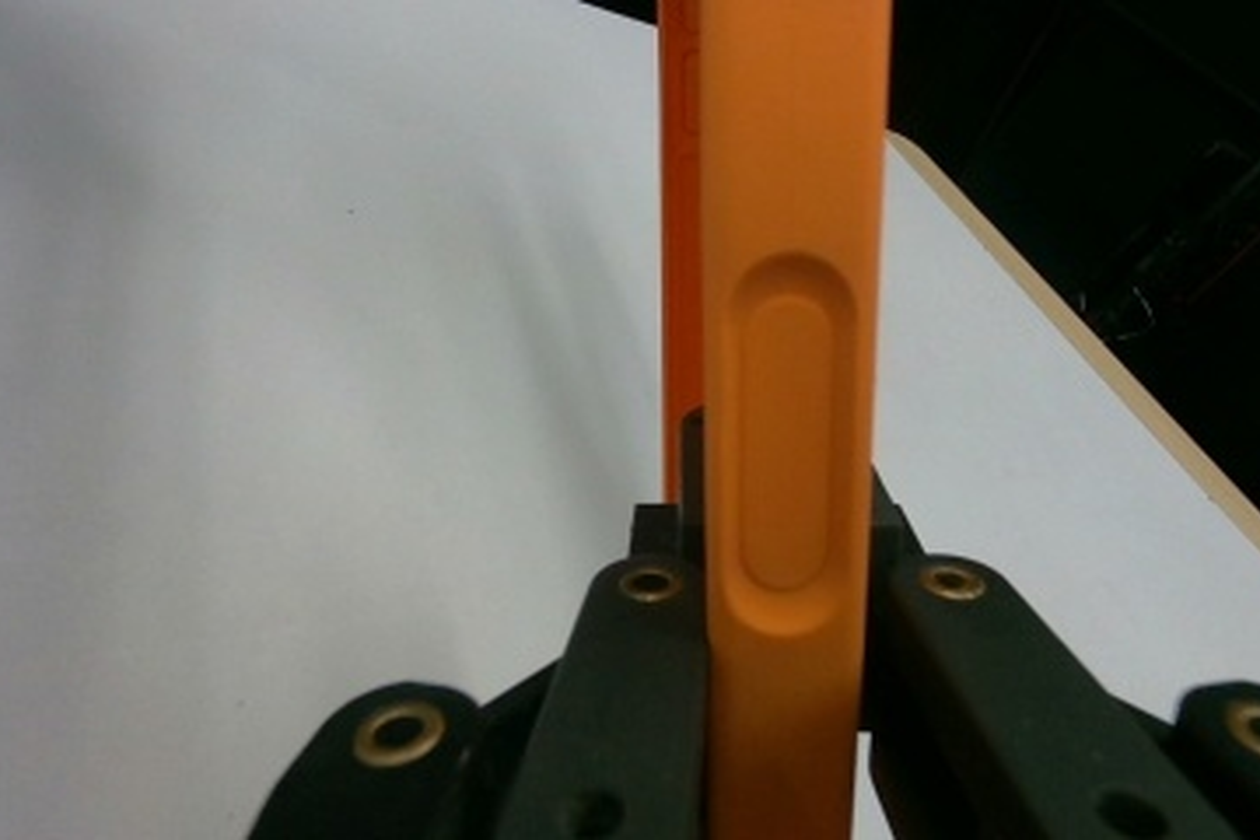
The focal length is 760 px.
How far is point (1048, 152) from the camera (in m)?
1.438
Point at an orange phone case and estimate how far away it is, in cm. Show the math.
Position in the image: (792, 54)
Edges: (708, 420), (869, 420)
Apparent size = 869 − 708 = 161 px
Actual size ≈ 1.2 cm
Depth = focal length × actual size / apparent size = 760 × 1.2 / 161 = 5.7 cm
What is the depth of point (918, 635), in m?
0.066
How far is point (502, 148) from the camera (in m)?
0.319
